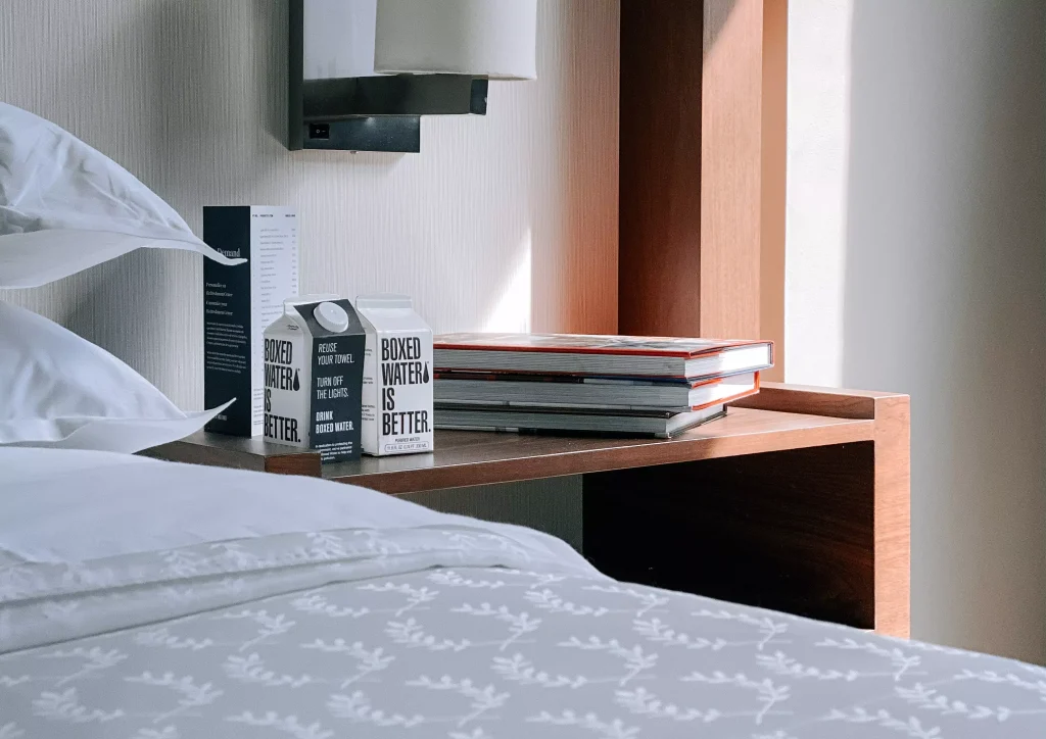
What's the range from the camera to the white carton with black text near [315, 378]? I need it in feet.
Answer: 5.0 feet
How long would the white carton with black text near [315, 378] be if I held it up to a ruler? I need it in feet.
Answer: 0.4 feet
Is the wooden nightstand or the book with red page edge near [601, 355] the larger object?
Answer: the wooden nightstand
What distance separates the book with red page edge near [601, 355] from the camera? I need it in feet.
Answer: 5.6 feet
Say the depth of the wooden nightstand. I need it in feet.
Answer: 6.7 feet
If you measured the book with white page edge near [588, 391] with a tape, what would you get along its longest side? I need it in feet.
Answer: 1.0 feet
